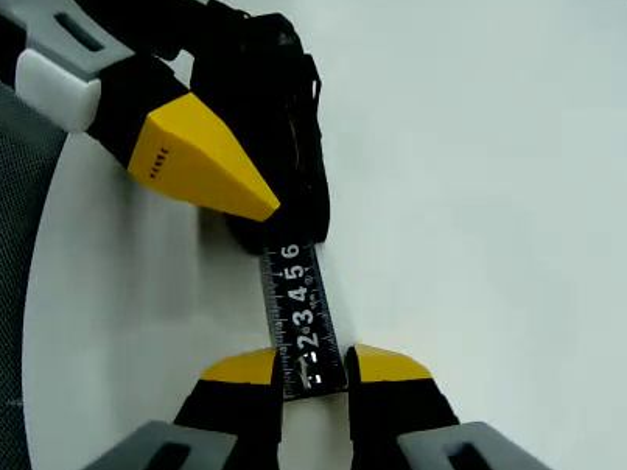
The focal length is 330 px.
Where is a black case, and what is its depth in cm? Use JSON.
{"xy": [269, 95], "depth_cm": 11.3}
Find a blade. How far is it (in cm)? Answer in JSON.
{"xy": [301, 310], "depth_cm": 12.2}
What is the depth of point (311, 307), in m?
0.122
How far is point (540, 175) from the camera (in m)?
0.163
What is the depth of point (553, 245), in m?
0.138
